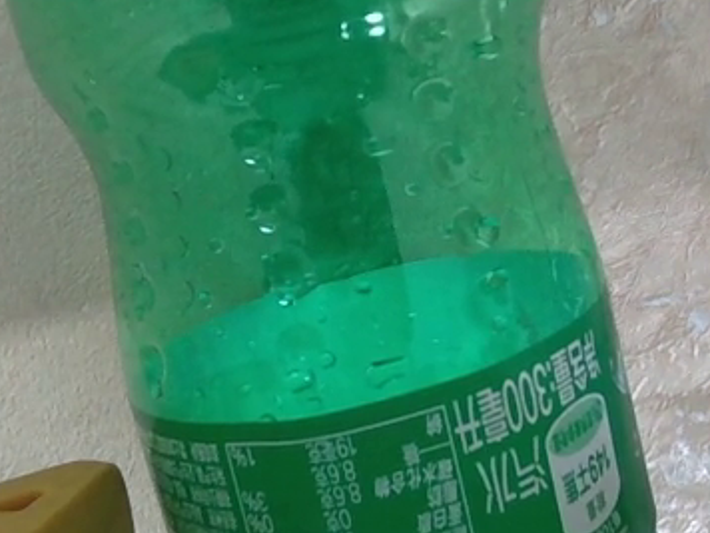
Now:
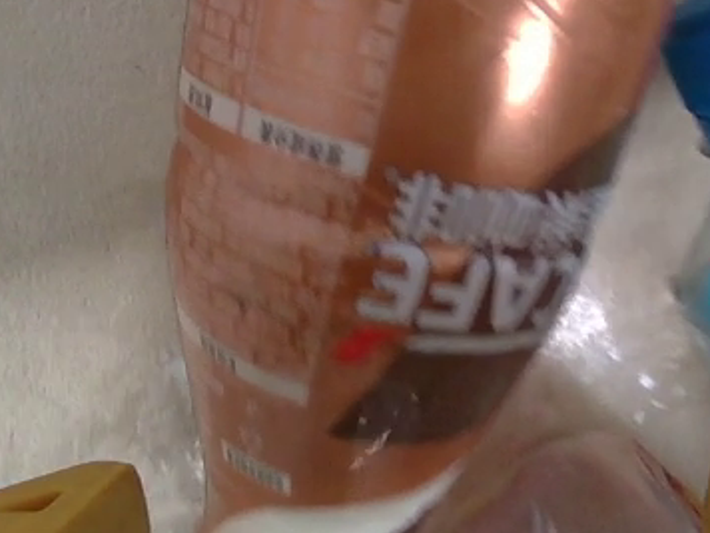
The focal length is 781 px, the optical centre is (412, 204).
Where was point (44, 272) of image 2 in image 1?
out of view
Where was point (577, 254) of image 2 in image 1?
moved
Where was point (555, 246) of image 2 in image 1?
moved
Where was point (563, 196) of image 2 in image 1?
moved
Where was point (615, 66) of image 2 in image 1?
moved
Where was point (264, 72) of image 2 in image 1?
out of view
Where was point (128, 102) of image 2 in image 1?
out of view
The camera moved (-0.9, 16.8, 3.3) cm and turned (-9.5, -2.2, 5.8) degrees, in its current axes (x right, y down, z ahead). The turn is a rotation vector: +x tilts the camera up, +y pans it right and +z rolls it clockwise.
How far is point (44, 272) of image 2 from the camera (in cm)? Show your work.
Same point in image 1: out of view, so can't triangulate
Depth ≈ 13.3 cm
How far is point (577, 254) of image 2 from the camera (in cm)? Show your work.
Same point in image 1: it moved, so can't triangulate
Depth ≈ 9.2 cm
